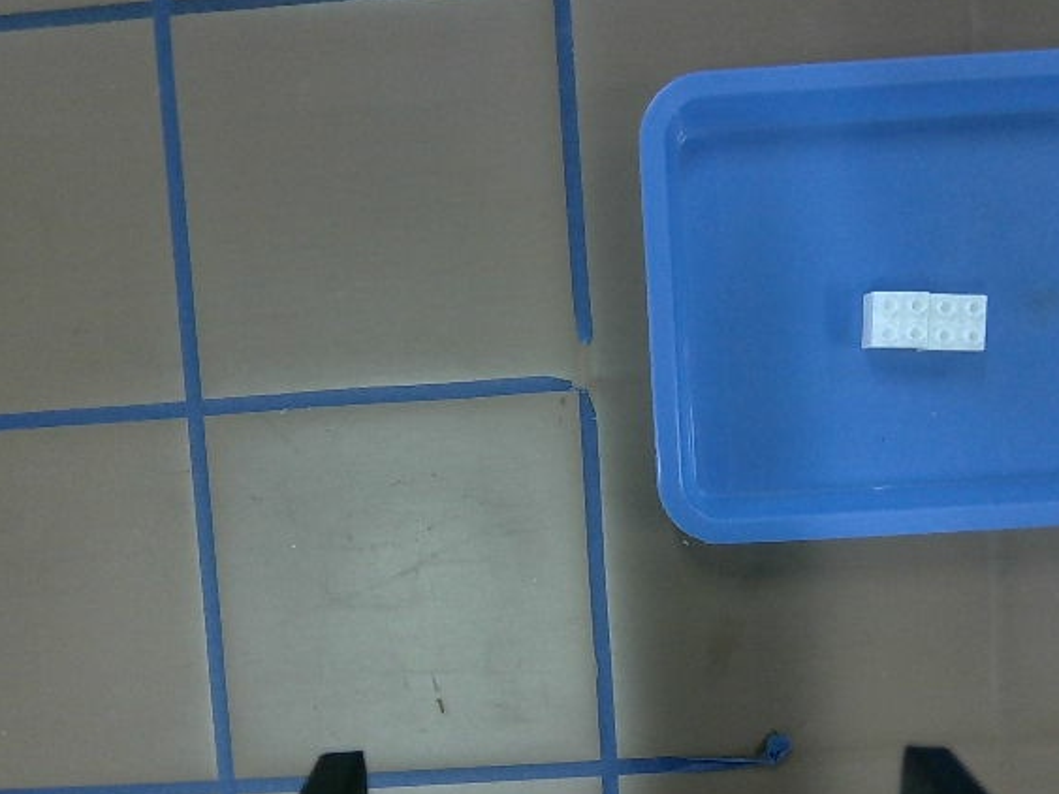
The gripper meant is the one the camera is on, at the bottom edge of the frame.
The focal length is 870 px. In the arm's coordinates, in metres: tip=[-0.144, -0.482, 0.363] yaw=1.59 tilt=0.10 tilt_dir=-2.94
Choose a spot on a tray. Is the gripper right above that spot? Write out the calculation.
Tray: at (806, 189)
Spot straight below the gripper: (608, 528)
Error right in the picture ≈ 0.120 m
Error up in the picture ≈ 0.200 m
Picture right, in the arm's axes = (cos(yaw), sin(yaw)) = (cos(1.59), sin(1.59)) = (-0.019, 1.000)
Picture up, in the arm's axes = (-sin(yaw), cos(yaw)) = (-1.000, -0.019)
Move = error right × picture right + error up × picture up = 0.120 × (-0.019, 1.000) + 0.200 × (-1.000, -0.019) = (-0.202, 0.116) m
New position = tip + move = (-0.144, -0.482) + (-0.202, 0.116) = (-0.346, -0.366) m
Length of the move = √((-0.202)² + 0.116²) = 0.233 m
Lined up (within 0.02 m)? 0.233 ≥ 0.02, so no
